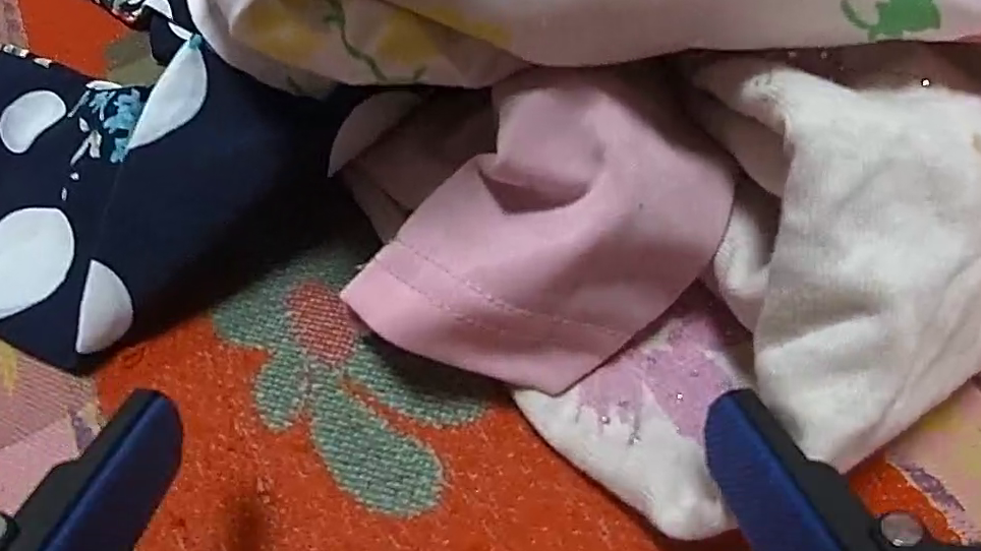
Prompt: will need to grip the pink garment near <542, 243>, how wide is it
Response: 8.5 cm

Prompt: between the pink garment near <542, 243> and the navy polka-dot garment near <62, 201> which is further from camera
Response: the navy polka-dot garment

